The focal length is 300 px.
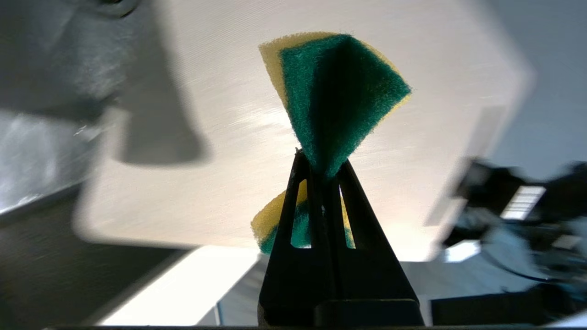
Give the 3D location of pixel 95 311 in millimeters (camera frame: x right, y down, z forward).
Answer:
(-170, 123, 253)

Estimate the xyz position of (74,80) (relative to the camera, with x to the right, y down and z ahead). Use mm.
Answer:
(-271, -107, 364)

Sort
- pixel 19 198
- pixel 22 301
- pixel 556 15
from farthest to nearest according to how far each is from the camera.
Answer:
pixel 556 15
pixel 19 198
pixel 22 301

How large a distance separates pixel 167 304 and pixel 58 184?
214 mm

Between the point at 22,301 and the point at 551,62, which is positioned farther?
the point at 551,62

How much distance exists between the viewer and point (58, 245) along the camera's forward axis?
0.314 meters

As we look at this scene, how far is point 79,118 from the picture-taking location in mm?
378

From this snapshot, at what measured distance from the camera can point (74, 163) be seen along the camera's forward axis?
38.2 centimetres

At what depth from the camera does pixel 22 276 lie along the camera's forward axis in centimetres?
27.7

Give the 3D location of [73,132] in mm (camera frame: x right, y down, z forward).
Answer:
(-280, -45, 375)

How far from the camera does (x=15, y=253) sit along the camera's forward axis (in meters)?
0.300

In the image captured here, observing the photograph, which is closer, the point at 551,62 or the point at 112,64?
the point at 112,64

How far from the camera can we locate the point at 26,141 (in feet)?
1.106

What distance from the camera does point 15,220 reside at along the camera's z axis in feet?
1.106

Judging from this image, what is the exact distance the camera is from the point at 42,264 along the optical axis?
0.291 metres

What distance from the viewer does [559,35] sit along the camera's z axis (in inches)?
19.57

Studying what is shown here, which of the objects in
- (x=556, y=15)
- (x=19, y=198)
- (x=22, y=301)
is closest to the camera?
(x=22, y=301)

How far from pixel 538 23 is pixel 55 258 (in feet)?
2.497

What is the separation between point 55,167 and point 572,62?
79.1 cm

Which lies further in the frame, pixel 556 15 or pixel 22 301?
pixel 556 15

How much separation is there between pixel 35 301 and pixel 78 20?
0.311m

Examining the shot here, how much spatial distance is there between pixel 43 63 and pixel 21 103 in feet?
0.167

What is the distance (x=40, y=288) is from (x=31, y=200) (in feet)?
0.448
